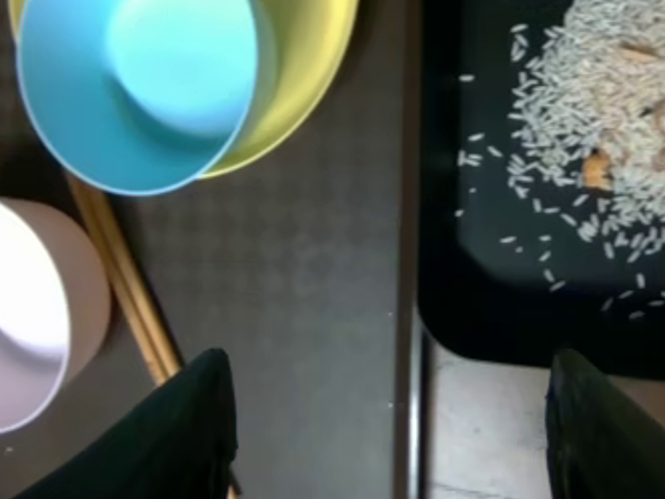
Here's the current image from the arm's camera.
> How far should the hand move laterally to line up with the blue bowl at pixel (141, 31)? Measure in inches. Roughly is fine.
5 in left.
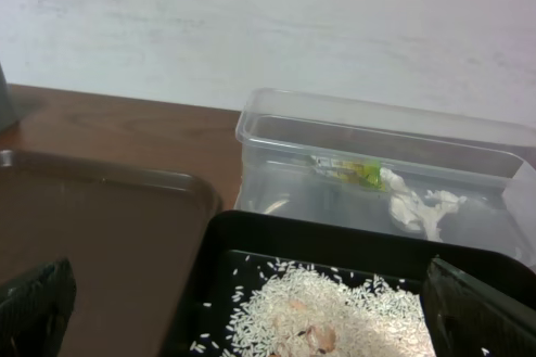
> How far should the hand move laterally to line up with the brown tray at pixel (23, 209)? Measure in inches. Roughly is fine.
9 in left.
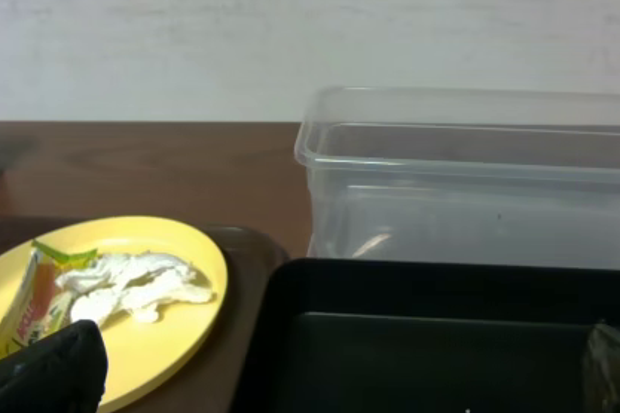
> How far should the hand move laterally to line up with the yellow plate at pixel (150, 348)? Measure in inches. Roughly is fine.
5 in left.
